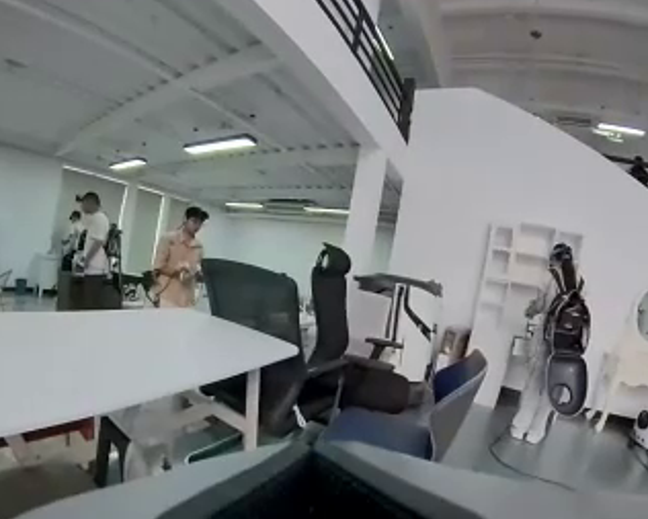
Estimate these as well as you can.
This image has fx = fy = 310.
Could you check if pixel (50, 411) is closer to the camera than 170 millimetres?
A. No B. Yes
A.

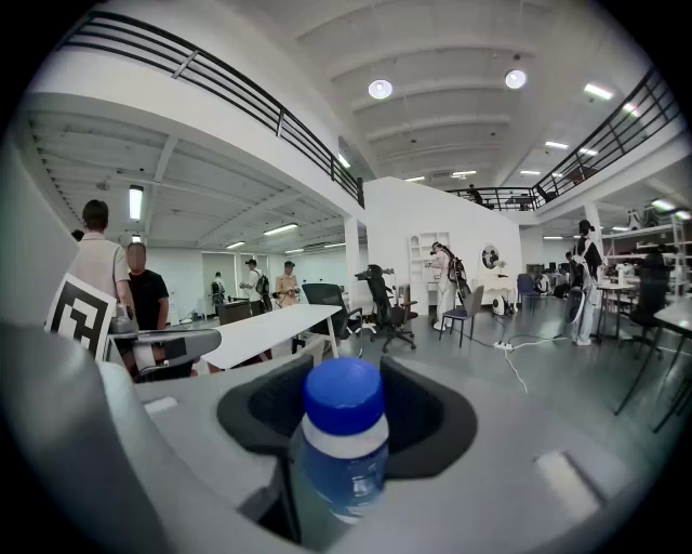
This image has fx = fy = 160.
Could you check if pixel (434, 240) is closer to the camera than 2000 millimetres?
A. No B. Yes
A.

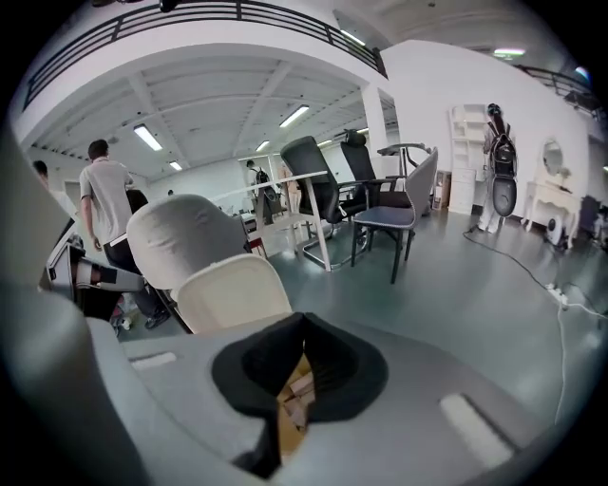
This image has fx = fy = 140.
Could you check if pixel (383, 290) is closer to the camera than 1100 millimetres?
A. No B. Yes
B.

